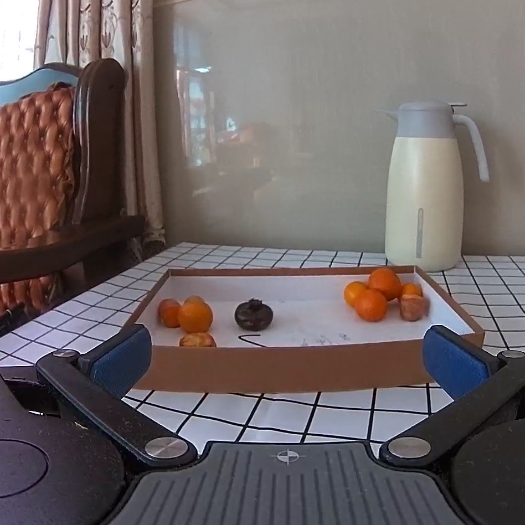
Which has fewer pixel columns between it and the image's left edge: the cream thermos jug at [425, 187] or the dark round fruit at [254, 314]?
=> the dark round fruit
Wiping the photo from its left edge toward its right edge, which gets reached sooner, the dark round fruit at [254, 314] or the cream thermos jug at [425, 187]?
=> the dark round fruit
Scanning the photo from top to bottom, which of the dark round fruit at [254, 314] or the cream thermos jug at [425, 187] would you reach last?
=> the dark round fruit
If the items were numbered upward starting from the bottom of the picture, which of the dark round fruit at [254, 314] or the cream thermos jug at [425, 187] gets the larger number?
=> the cream thermos jug
